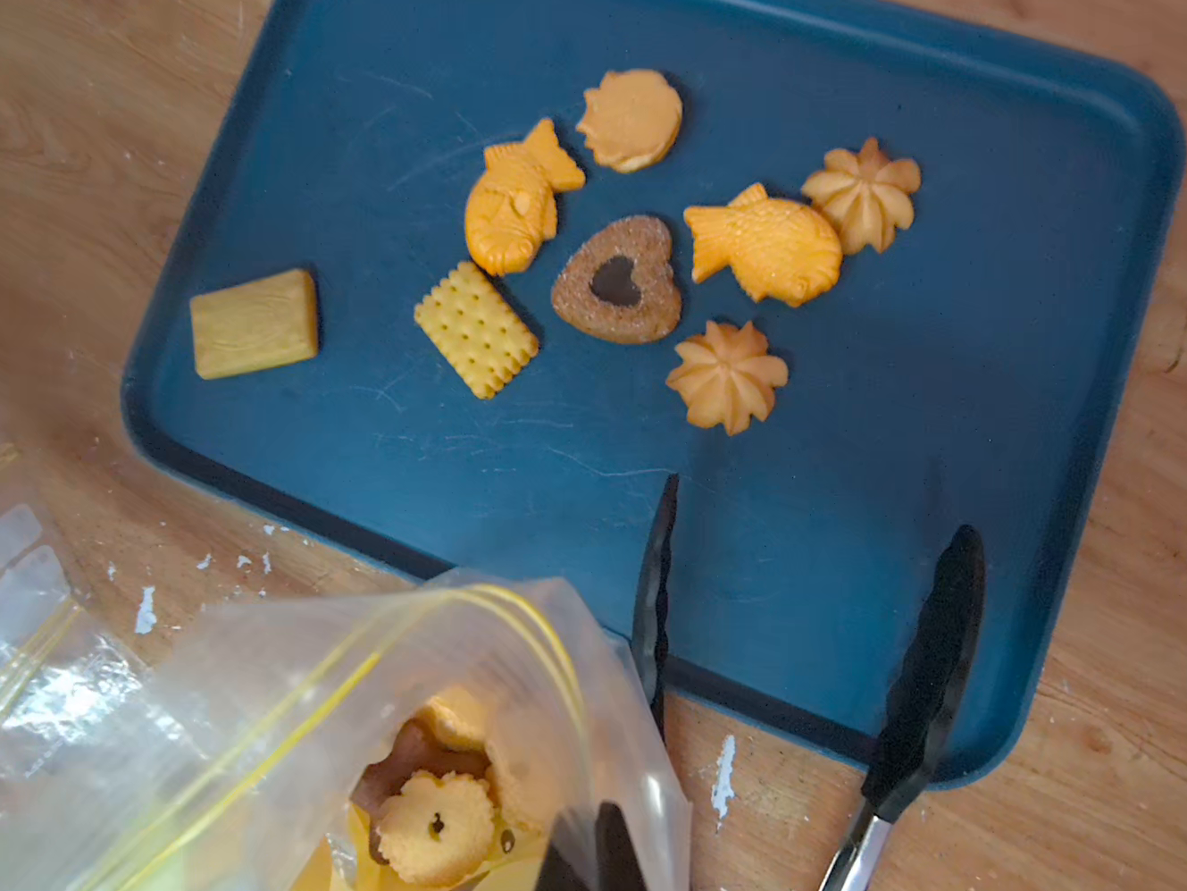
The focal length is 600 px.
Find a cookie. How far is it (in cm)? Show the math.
Location: (618, 297)
Opposite edges: (552, 294), (673, 274)
Size in the image = sqrt((673 - 552)^2 + (294 - 274)^2) = 123 px
Physical size ≈ 4.9 cm
Distance from the camera = focal length * physical size / size in the image = 600 * 4.9 / 123 = 23.9 cm
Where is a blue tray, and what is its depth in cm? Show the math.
Location: (945, 408)
Opposite edges: (202, 178), (1105, 448)
Size in the image = sqrt((1105 - 202)^2 + (448 - 178)^2) = 943 px
Physical size ≈ 39.0 cm
Distance from the camera = focal length * physical size / size in the image = 600 * 39.0 / 943 = 24.8 cm
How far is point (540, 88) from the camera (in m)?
0.265
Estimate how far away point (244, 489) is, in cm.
26.3
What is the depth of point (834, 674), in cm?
23.0
